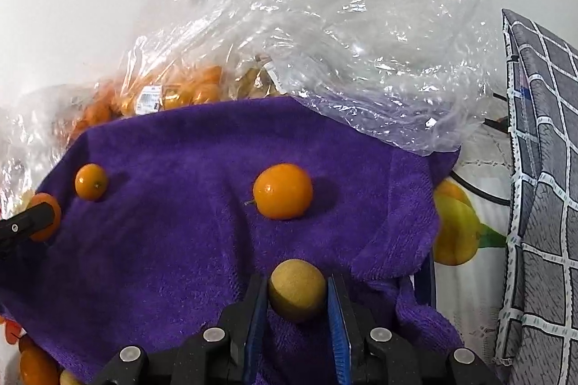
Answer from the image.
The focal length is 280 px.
**Question:** What would you say the width of the small round tan-yellow fruit at pixel (297, 286) is?
**Answer:** My estimate is 2.5 centimeters.

**Question:** open gripper how much for the large orange at pixel (282, 190)?
**Answer:** I'd estimate 3.3 centimeters.

**Question:** What is the depth value of the small round tan-yellow fruit at pixel (297, 286)?
**Answer:** 11.0 centimeters.

**Question:** Tell me how far it is between the small round tan-yellow fruit at pixel (297, 286) and the purple fleece towel at pixel (145, 265).
**Answer:** Around 10.8 centimeters.

